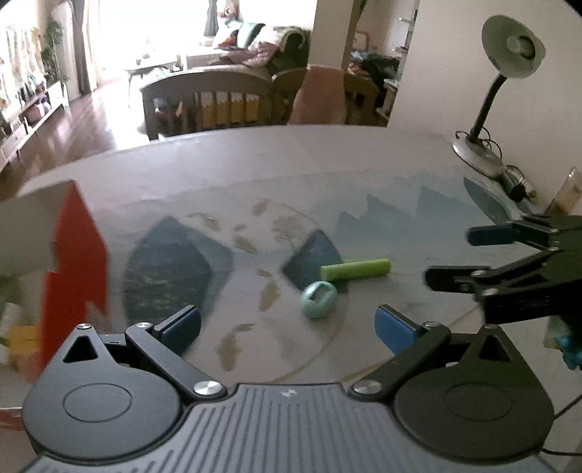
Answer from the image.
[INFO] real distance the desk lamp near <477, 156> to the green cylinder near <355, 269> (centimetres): 56
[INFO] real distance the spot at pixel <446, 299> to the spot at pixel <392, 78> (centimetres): 348
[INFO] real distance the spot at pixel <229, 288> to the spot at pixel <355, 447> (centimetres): 24
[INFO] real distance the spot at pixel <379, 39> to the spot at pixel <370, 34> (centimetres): 36
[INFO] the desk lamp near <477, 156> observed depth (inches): 22
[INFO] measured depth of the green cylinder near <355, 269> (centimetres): 29
